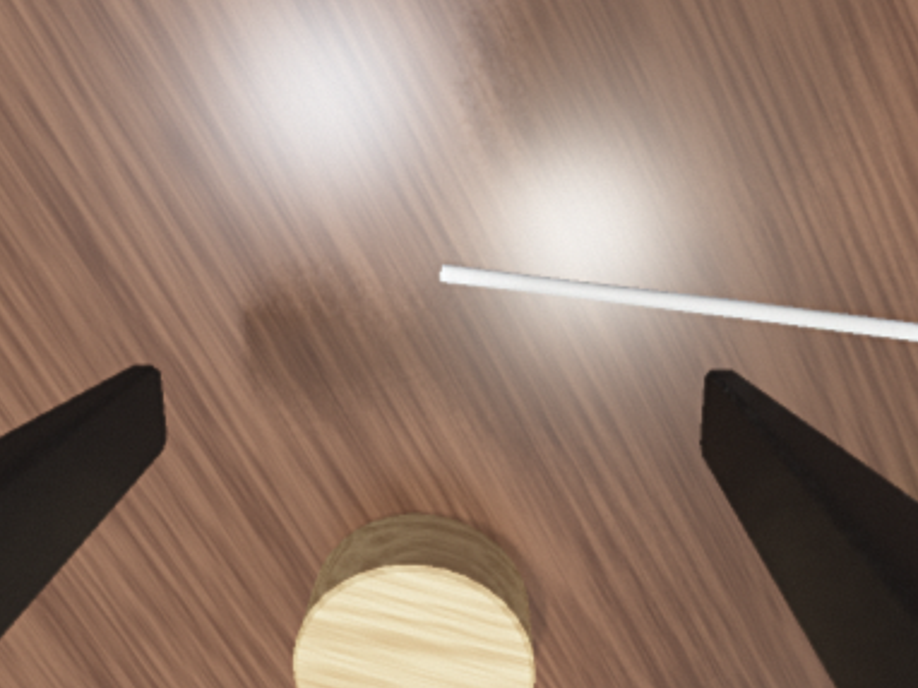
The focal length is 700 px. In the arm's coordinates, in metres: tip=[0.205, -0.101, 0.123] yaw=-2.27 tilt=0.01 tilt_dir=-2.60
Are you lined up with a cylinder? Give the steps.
Cylinder: at (416, 619)
Where the gripper would land: (439, 338)
Error right in the image ≈ -0.005 m
Error up in the image ≈ -0.055 m
Image right, in the arm's axes = (cos(yaw), sin(yaw)) = (cos(-2.27), sin(-2.27)) = (-0.644, -0.765)
Image up, in the arm's axes = (-sin(yaw), cos(yaw)) = (0.765, -0.644)
Move = error right · image right + error up · image up = -0.005 · (-0.644, -0.765) + (-0.055) · (0.765, -0.644) = (-0.039, 0.039) m
Goal = tip + move = (0.205, -0.101) + (-0.039, 0.039) = (0.166, -0.062) m
Length of the move = √((-0.039)² + 0.039²) = 0.055 m
Lined up (within 0.02 m)? 0.055 ≥ 0.02, so no
